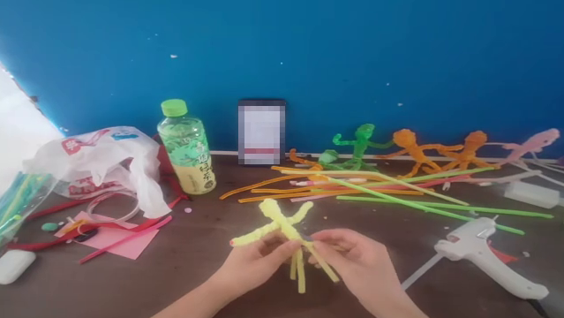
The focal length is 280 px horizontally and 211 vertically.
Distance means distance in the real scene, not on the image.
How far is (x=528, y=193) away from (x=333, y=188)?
288 mm

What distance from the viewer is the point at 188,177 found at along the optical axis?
0.42 m

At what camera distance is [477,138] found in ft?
1.73

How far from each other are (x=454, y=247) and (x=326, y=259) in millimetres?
187

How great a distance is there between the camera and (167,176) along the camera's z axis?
0.48 meters

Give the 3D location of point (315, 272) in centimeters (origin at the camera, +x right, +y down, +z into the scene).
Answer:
(4.3, 20.0, 36.9)

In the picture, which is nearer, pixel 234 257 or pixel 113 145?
pixel 234 257

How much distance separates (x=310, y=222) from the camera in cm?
42.5

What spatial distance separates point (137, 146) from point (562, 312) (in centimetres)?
55.1

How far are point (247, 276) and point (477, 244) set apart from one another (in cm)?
30.0

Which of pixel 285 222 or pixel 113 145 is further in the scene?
pixel 113 145

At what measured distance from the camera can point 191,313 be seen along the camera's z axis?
0.25 m

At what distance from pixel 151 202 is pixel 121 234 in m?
0.10

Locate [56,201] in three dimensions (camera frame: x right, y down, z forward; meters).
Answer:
(-0.390, 0.095, 0.427)

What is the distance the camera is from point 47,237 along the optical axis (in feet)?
1.22

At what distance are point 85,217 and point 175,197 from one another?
0.15 meters

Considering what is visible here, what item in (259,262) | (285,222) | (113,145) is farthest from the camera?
(113,145)

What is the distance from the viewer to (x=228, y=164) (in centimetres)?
53.5

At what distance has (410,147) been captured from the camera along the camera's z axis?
51.6cm

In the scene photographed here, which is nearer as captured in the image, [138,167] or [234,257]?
[234,257]

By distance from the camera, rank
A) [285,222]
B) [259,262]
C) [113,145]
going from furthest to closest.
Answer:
[113,145], [285,222], [259,262]

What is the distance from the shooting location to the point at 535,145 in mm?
508

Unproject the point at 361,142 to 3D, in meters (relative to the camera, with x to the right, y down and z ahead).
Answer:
(0.131, -0.035, 0.509)
